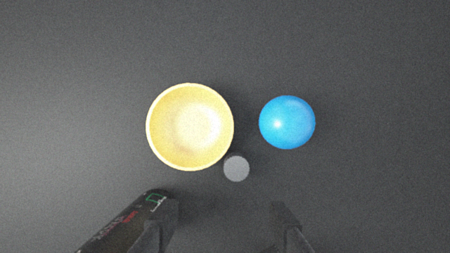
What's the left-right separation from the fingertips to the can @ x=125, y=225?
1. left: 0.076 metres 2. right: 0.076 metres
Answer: 1. left: 0.076 metres
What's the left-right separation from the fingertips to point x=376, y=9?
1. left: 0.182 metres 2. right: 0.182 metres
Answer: 2. right: 0.182 metres
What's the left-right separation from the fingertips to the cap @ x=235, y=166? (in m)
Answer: right: 0.013 metres
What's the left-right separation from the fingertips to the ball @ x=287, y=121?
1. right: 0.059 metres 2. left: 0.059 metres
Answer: 1. right: 0.059 metres
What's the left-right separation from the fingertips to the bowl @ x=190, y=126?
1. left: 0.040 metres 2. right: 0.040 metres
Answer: 1. left: 0.040 metres
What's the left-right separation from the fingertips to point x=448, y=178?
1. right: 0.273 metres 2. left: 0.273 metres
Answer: 1. right: 0.273 metres
